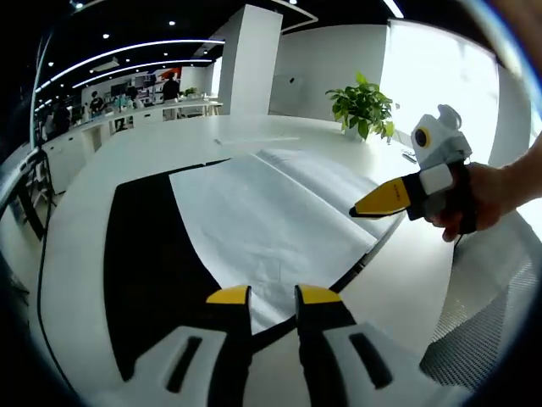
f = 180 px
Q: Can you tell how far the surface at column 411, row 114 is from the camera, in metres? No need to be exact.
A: It's roughly 1.61 metres from the lens.
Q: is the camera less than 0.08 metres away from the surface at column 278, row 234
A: No.
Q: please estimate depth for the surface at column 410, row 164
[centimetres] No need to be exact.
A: I'd estimate 66 centimetres.
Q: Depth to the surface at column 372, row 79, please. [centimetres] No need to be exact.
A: It's 183 centimetres away.
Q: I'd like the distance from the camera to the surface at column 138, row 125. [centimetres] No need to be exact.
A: It's roughly 153 centimetres from the lens.
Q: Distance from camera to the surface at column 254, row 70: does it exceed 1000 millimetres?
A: Yes.
